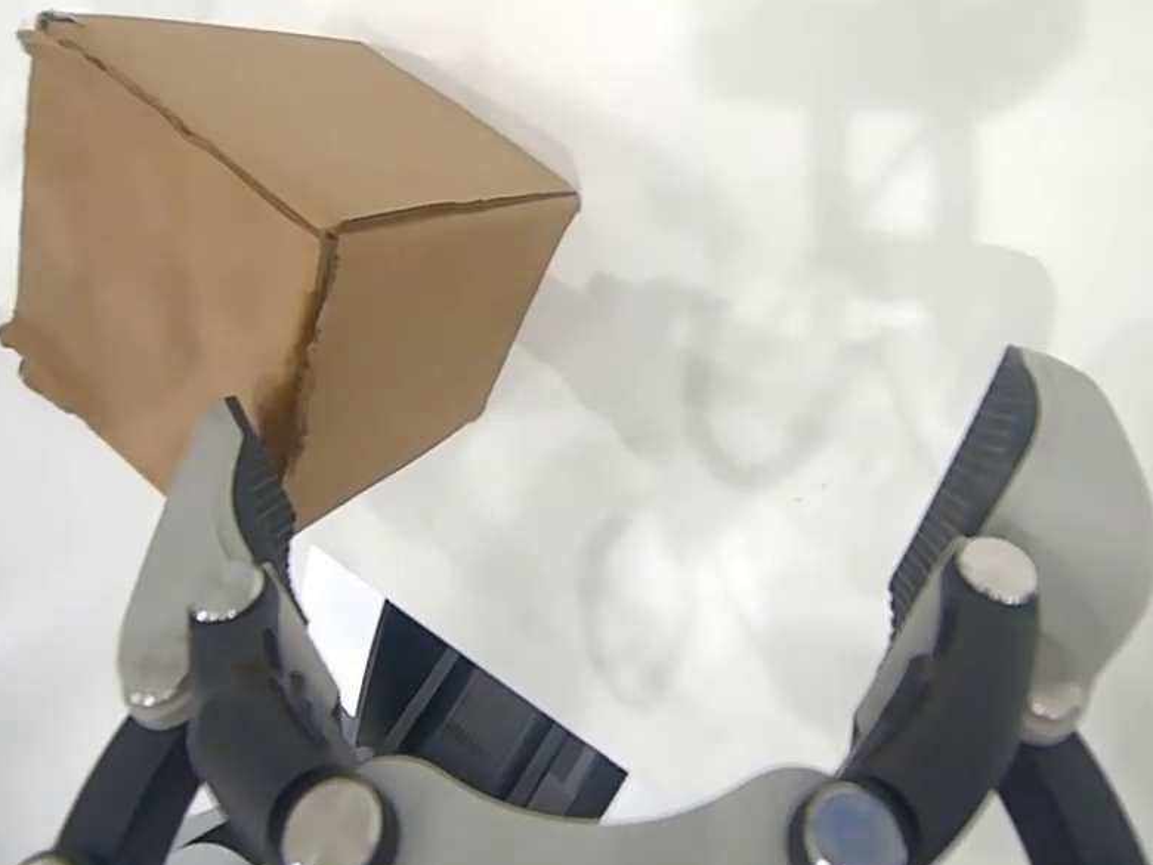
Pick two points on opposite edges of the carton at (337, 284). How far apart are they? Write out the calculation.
Real span ≈ 11.1 cm
Edges: (21, 250), (529, 306)
Apparent span = √((529 - 21)² + (306 - 250)²) = 511 px
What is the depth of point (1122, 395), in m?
0.136
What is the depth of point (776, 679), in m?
0.188
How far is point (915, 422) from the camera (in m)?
0.154
